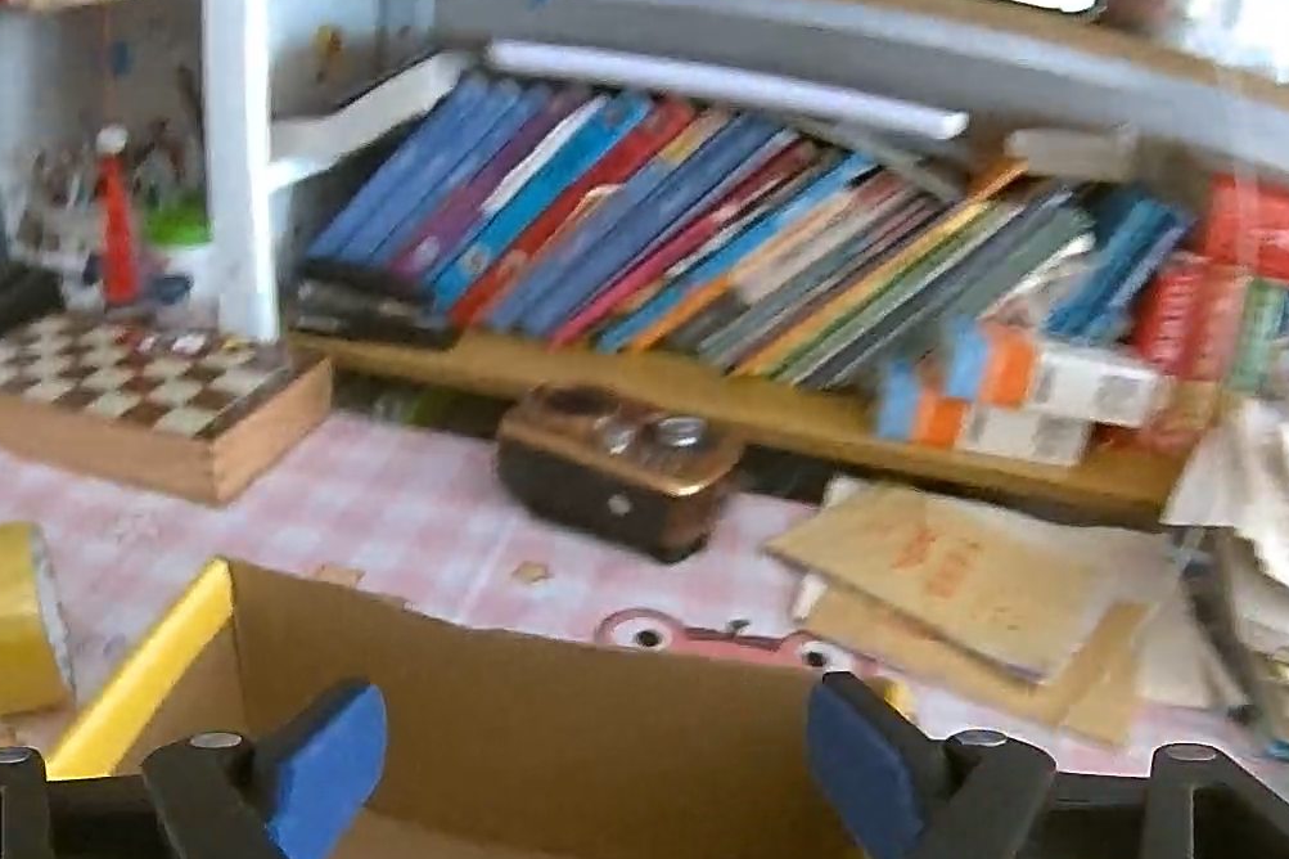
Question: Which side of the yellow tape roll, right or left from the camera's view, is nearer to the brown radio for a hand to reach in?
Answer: Right.

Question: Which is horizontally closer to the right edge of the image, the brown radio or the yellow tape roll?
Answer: The brown radio.

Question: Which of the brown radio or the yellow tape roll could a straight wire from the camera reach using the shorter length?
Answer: The yellow tape roll.

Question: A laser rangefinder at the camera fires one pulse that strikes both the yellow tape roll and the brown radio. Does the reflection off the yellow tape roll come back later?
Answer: No.

